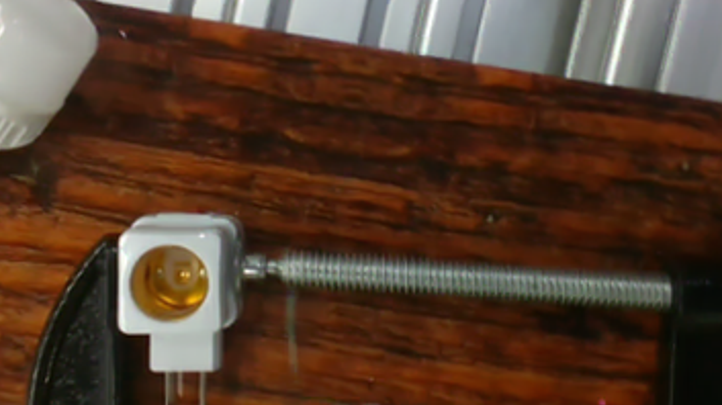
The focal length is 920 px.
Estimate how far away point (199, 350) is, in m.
0.372
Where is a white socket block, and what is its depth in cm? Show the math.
Pixel: (207, 234)
Opposite edges: (120, 291), (240, 294)
Size in the image = sqrt((240 - 120)**2 + (294 - 291)**2) = 120 px
Real size ~ 4.7 cm
Depth = focal length * real size / size in the image = 920 * 4.7 / 120 = 36.0 cm
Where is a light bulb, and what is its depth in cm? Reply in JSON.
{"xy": [15, 43], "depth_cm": 33.3}
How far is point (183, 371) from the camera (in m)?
0.374
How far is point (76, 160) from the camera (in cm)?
38.4
